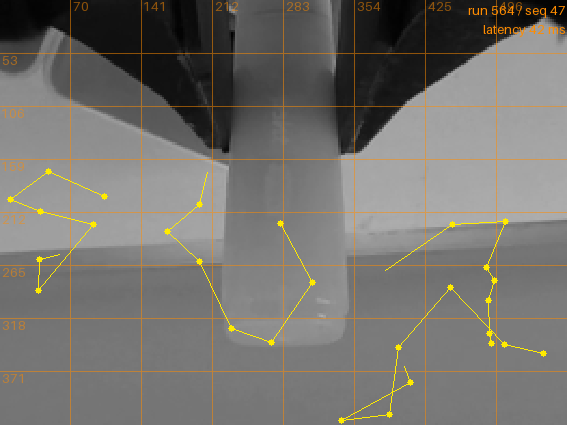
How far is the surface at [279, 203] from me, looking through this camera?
about 4.8 inches
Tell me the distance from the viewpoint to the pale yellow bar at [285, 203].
about 4.8 inches
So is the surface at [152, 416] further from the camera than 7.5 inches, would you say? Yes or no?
yes
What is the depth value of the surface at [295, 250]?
about 4.6 inches
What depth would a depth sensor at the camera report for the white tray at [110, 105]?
about 8.8 inches
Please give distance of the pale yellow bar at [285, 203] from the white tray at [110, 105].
about 4.8 inches
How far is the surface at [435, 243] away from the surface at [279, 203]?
about 14.1 inches
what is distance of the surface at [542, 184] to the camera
about 17.5 inches
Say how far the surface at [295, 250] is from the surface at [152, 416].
about 9.7 inches
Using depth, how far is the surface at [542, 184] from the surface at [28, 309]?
about 14.0 inches
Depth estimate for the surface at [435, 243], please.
about 18.2 inches
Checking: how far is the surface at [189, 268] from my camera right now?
about 17.4 inches
